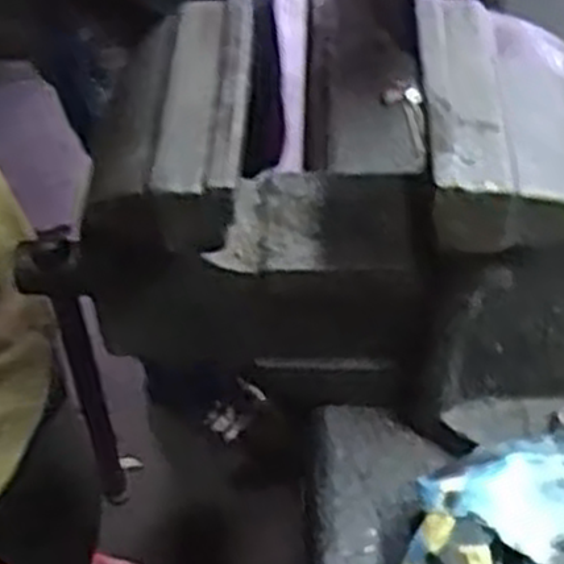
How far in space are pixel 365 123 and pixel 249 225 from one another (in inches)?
16.21

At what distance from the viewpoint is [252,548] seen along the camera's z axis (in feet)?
5.444

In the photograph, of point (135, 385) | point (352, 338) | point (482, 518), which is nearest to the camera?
point (482, 518)

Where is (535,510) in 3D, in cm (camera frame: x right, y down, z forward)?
(16.2, 14.6, 67.3)

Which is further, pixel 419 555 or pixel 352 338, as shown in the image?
pixel 352 338

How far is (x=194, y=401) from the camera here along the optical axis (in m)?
1.783

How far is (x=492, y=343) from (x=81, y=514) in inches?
19.60

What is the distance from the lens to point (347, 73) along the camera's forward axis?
1.083 metres

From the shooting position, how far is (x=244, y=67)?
2.228ft

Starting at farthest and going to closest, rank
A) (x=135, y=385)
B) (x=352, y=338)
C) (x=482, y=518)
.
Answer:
(x=135, y=385), (x=352, y=338), (x=482, y=518)

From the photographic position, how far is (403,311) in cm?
75.2

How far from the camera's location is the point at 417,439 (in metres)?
0.797

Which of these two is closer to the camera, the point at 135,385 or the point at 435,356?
the point at 435,356

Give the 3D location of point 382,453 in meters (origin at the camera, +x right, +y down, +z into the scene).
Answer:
(0.075, 0.129, 0.790)

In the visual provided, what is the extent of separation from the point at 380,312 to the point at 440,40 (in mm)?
193

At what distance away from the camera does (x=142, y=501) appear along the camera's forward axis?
5.744 ft

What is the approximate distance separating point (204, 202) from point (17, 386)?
29.0cm

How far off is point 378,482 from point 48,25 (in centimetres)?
70.9

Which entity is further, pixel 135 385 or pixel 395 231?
pixel 135 385

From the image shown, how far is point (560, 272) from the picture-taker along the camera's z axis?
26.88 inches

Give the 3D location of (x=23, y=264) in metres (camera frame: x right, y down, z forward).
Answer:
(-0.190, -0.013, 0.779)

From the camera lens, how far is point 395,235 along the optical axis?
72.2cm

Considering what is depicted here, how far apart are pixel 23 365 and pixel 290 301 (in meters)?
0.225
